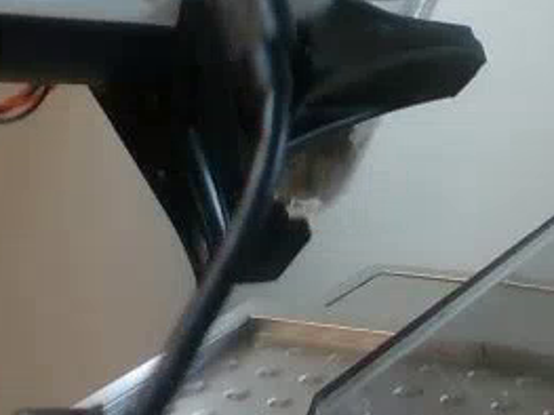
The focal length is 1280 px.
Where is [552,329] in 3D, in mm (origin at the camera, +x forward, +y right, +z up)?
(364, 79, -35)

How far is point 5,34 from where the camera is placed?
0.871ft

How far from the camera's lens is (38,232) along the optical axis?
1641 millimetres

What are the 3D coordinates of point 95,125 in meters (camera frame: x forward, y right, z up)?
(1.532, -0.211, 0.097)

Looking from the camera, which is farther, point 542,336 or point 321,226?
point 321,226

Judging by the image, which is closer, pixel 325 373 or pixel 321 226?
pixel 325 373

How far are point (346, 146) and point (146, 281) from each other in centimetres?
120.0

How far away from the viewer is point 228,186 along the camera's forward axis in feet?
0.881

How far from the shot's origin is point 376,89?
0.315 m

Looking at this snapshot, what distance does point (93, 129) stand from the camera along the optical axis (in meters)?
1.537

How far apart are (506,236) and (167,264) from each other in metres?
0.446

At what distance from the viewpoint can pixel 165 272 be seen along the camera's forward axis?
152.2cm

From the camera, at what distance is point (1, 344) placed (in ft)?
5.719

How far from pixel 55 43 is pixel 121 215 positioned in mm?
1282

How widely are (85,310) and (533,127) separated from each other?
2.203ft

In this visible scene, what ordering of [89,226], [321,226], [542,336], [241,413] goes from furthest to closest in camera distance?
[89,226]
[321,226]
[241,413]
[542,336]

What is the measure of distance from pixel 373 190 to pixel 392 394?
1.029m

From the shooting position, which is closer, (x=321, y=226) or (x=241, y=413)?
(x=241, y=413)

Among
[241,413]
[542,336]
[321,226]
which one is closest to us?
[542,336]

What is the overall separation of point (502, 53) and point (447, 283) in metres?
0.740

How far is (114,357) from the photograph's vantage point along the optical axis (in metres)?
1.613

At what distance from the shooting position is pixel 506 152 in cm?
122.3

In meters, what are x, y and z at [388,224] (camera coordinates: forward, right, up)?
(1.323, 0.115, -0.018)
